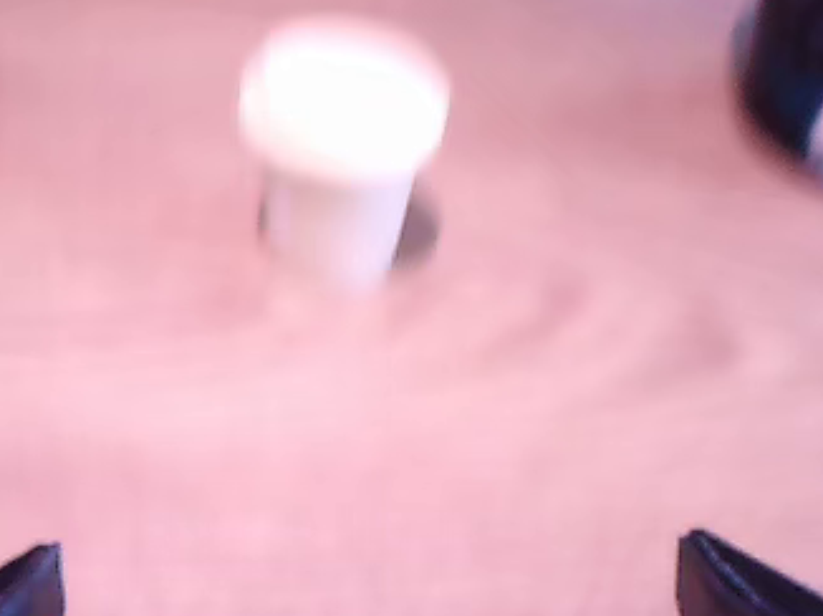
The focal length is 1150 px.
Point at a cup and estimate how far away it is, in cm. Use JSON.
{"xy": [347, 97], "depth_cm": 20.0}
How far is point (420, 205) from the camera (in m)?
0.246
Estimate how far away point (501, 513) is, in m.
0.187
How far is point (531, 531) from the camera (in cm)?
18.5
